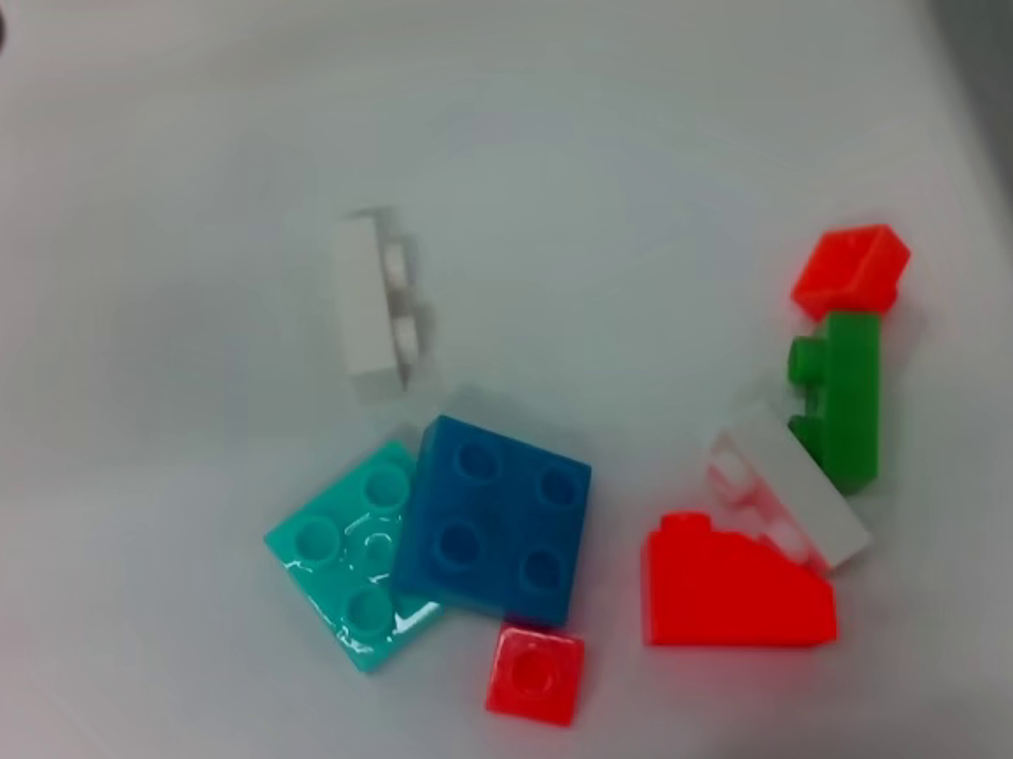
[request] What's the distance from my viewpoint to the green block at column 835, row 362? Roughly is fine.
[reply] 20 cm.
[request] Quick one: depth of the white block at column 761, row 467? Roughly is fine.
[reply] 19 cm.
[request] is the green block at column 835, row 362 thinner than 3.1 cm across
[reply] Yes.
